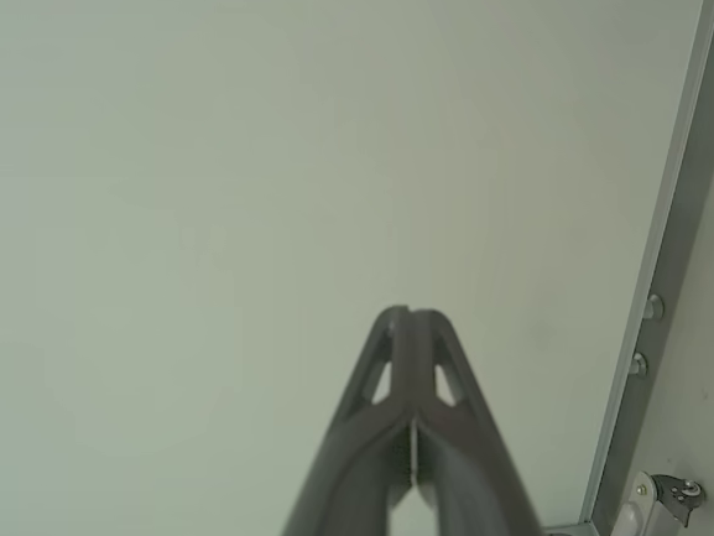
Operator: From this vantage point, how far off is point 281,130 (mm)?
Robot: about 641 mm
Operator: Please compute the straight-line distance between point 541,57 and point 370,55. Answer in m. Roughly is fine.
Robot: about 0.17 m
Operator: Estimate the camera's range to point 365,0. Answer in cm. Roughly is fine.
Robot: about 59 cm
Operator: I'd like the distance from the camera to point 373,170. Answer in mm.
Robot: about 660 mm
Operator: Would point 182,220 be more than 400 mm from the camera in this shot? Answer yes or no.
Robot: yes
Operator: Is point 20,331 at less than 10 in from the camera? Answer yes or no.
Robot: no
